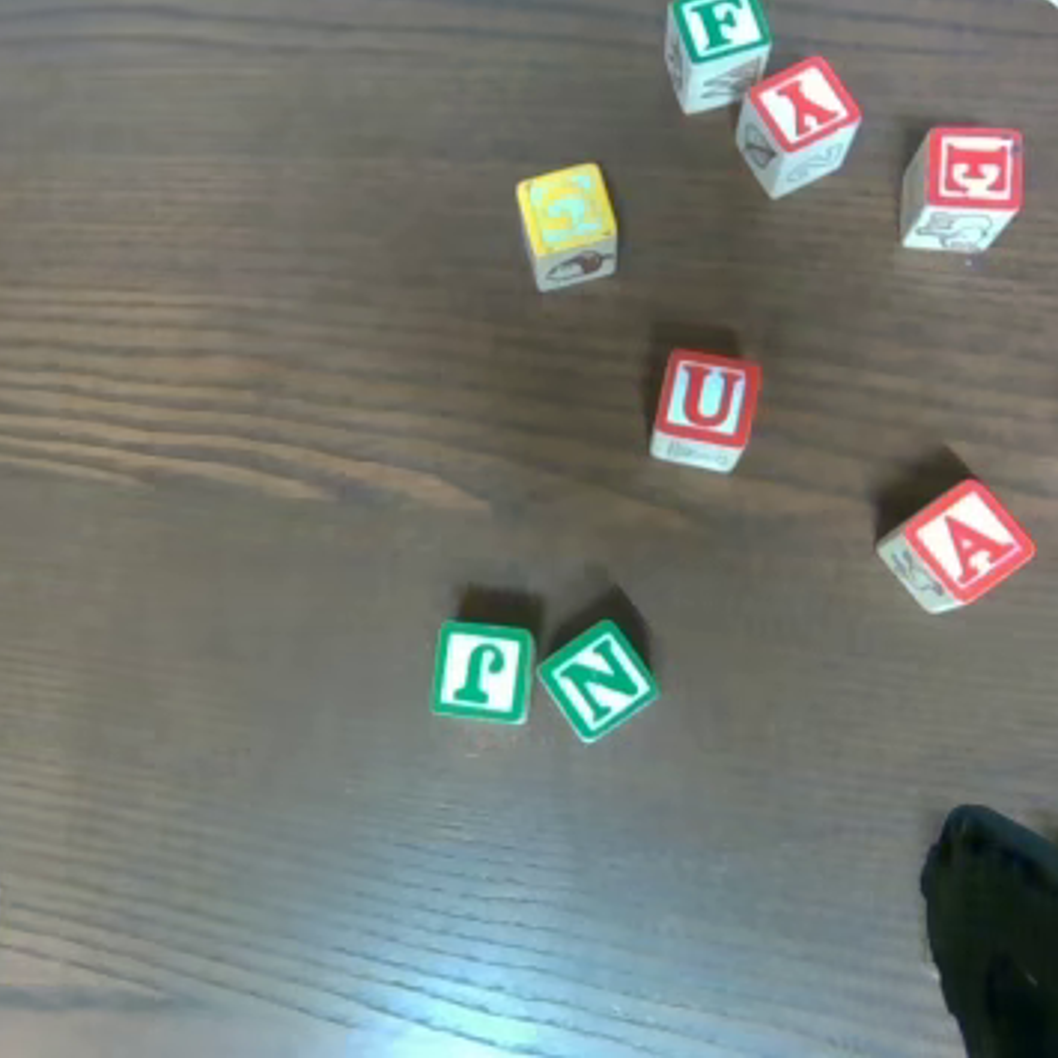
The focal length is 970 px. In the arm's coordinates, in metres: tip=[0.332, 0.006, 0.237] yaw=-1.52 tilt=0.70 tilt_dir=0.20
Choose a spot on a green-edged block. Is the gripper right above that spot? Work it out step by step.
Green-edged block: pixel (597, 675)
Spot straight below the gripper: (532, 787)
Error right in the picture ≈ 0.022 m
Error up in the picture ≈ 0.036 m
Picture right, in the arm's axes = (cos(yaw), sin(yaw)) = (cos(-1.52), sin(-1.52)) = (0.051, -0.999)
Picture up, in the arm's axes = (-sin(yaw), cos(yaw)) = (0.999, 0.051)
Move = error right * picture right + error up * picture up = 0.022 * (0.051, -0.999) + 0.036 * (0.999, 0.051) = (0.037, -0.020) m
New position = tip + move = (0.332, 0.006) + (0.037, -0.020) = (0.369, -0.014) m
Length of the move = sqrt(0.037^2 + (-0.020)^2) = 0.042 m
Lined up (within 0.02 m)? 0.042 >= 0.02, so no
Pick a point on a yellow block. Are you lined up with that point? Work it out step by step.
Yellow block: pixel (564, 195)
Spot straight below the gripper: (532, 787)
Error right in the picture ≈ 0.014 m
Error up in the picture ≈ 0.205 m
Picture right, in the arm's axes = (cos(yaw), sin(yaw)) = (cos(-1.52), sin(-1.52)) = (0.051, -0.999)
Picture up, in the arm's axes = (-sin(yaw), cos(yaw)) = (0.999, 0.051)
Move = error right * picture right + error up * picture up = 0.014 * (0.051, -0.999) + 0.205 * (0.999, 0.051) = (0.206, -0.004) m
New position = tip + move = (0.332, 0.006) + (0.206, -0.004) = (0.538, 0.002) m
Length of the move = sqrt(0.206^2 + (-0.004)^2) = 0.206 m
Lined up (within 0.02 m)? 0.206 >= 0.02, so no
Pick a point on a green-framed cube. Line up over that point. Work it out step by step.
Green-framed cube: pixel (734, 43)
Spot straight below the gripper: (532, 787)
Error right in the picture ≈ 0.076 m
Error up in the picture ≈ 0.260 m
Picture right, in the arm's axes = (cos(yaw), sin(yaw)) = (cos(-1.52), sin(-1.52)) = (0.051, -0.999)
Picture up, in the arm's axes = (-sin(yaw), cos(yaw)) = (0.999, 0.051)
Move = error right * picture right + error up * picture up = 0.076 * (0.051, -0.999) + 0.260 * (0.999, 0.051) = (0.264, -0.063) m
New position = tip + move = (0.332, 0.006) + (0.264, -0.063) = (0.596, -0.057) m
Length of the move = sqrt(0.264^2 + (-0.063)^2) = 0.271 m
Lined up to begin with (within 0.02 m)? 0.271 >= 0.02, so no
